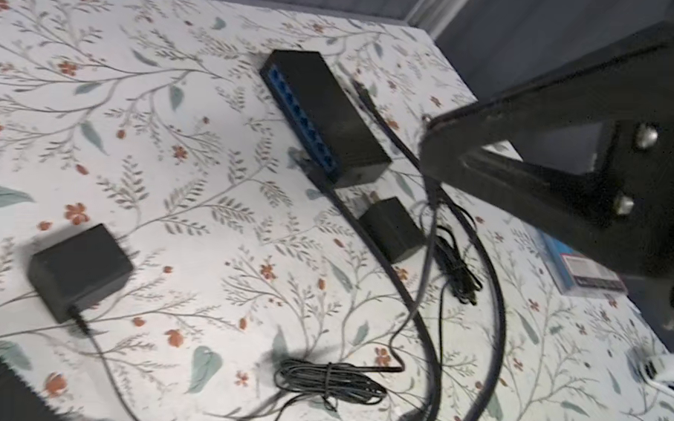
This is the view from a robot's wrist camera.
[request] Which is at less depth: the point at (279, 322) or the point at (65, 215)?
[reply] the point at (65, 215)
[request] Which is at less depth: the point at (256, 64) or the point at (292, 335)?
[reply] the point at (292, 335)
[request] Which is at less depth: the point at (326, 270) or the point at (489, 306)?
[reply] the point at (326, 270)
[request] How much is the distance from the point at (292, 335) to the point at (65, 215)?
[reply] 17.2 centimetres
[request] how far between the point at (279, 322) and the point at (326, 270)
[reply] 7.3 centimetres
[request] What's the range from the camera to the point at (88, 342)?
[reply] 25.7 centimetres
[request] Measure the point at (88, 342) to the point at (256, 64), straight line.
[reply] 34.0 centimetres
